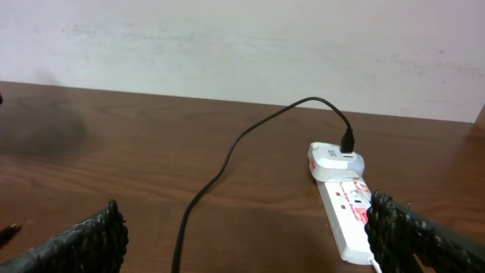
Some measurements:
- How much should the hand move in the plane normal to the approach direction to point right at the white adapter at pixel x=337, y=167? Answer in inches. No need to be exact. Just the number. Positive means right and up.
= (+5, -4)
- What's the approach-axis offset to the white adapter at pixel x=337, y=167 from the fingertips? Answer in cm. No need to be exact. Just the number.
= 21
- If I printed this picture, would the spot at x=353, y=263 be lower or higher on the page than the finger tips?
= lower
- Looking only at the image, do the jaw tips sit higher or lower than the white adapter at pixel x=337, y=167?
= lower
